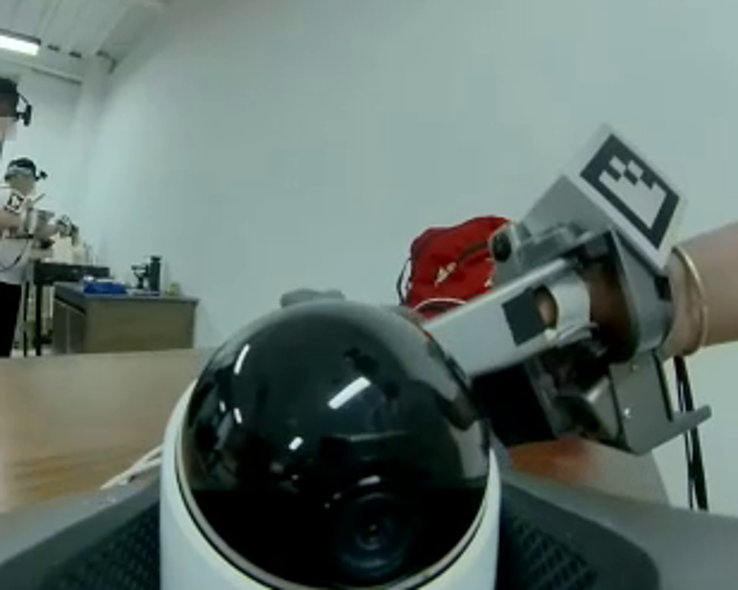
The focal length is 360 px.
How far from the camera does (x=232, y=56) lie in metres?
1.463

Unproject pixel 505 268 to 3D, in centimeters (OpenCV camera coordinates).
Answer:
(8.4, -1.6, 21.9)

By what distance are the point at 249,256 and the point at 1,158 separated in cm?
316.3

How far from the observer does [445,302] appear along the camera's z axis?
58.5 cm

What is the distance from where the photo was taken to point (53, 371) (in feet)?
0.969

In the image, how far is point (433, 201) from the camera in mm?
946

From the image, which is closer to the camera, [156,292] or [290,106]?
[290,106]

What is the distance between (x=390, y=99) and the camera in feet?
3.359

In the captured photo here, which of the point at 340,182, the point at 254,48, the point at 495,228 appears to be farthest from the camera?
the point at 254,48

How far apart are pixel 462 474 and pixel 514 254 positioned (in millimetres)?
147

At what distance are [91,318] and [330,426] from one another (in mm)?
1378

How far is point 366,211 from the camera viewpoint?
1052 mm

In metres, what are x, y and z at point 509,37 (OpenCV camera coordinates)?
(0.392, -0.683, 0.839)

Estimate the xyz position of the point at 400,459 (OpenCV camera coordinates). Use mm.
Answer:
(9, 43, 91)

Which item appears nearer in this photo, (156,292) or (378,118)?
(378,118)

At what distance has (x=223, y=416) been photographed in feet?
0.289

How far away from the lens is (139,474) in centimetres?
17.1

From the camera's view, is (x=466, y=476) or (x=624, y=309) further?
(x=624, y=309)

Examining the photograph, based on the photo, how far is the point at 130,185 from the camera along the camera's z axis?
1.968 meters

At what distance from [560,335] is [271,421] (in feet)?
0.422

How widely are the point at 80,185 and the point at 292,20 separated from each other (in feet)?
8.740

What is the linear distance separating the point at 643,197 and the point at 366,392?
176 mm

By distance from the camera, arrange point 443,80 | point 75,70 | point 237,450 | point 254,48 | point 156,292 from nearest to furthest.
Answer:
point 237,450, point 443,80, point 254,48, point 156,292, point 75,70
